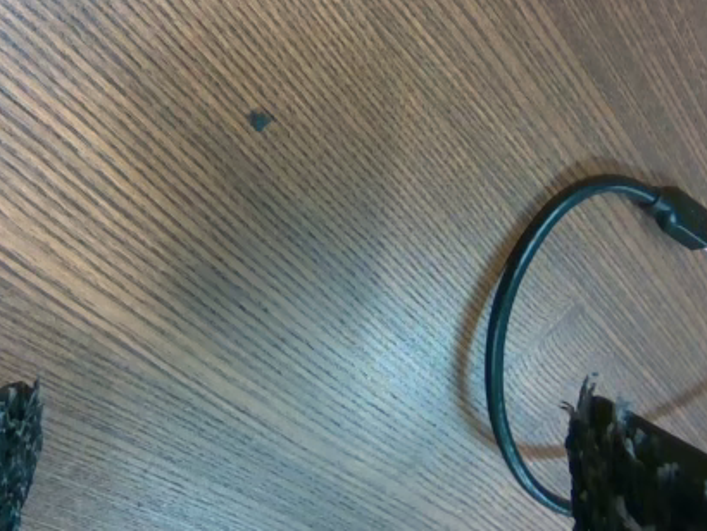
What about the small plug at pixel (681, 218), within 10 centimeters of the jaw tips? no
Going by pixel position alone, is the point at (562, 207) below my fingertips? no
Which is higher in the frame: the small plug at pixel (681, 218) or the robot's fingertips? the small plug at pixel (681, 218)
